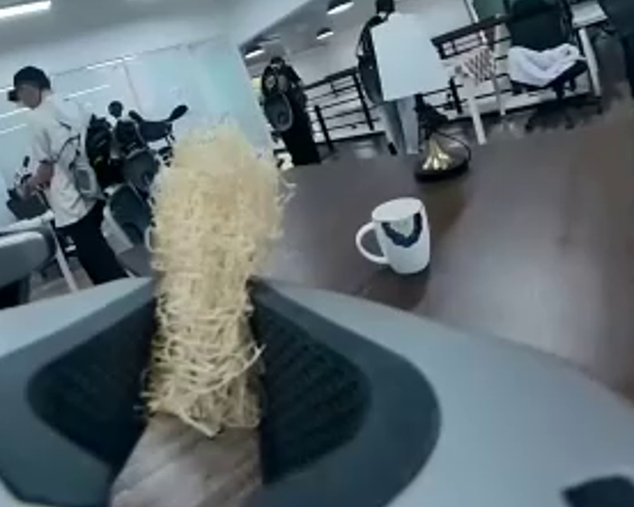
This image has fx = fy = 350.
Point to the cup.
(x=393, y=235)
